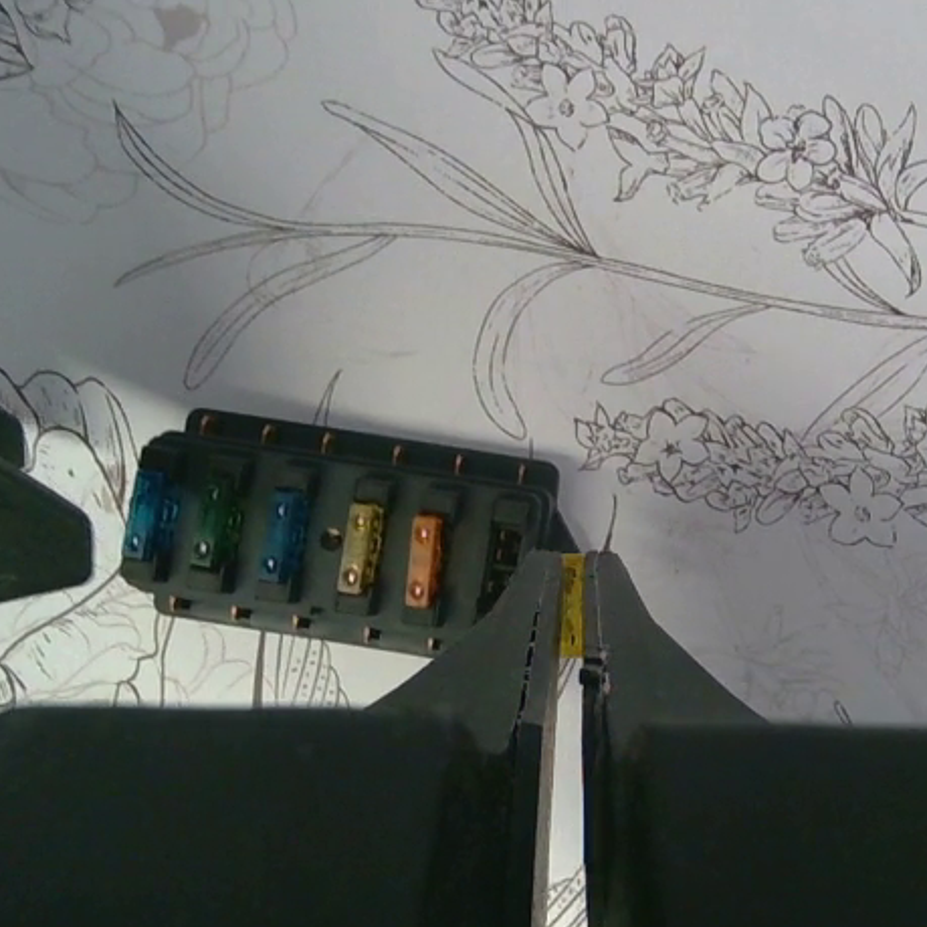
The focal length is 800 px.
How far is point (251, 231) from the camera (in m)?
0.21
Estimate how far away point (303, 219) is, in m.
0.21
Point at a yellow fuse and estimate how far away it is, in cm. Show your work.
Location: (364, 528)
Edges: (354, 595), (369, 504)
Size in the image = sqrt((369 - 354)^2 + (595 - 504)^2) = 92 px
Actual size: about 2.0 cm
Distance = focal length * actual size / size in the image = 800 * 2.0 / 92 = 17.4 cm
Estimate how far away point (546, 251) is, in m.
0.21
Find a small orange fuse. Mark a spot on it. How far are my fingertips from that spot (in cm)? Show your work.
Where the fingertips would meet: pixel (549, 573), depth: about 14.9 cm
Small orange fuse: pixel (427, 528), depth: about 16.7 cm
Ahead = object depth - fingertip depth = 16.7 - 14.9 = 1.8 cm
Right of the fingertips: about -2.6 cm
Down from the fingertips: about -0.7 cm
Straight-line distance = sqrt(ahead^2 + right^2 + down^2) = sqrt(1.8^2 + (-2.6)^2 + (-0.7)^2) = 3.2 cm
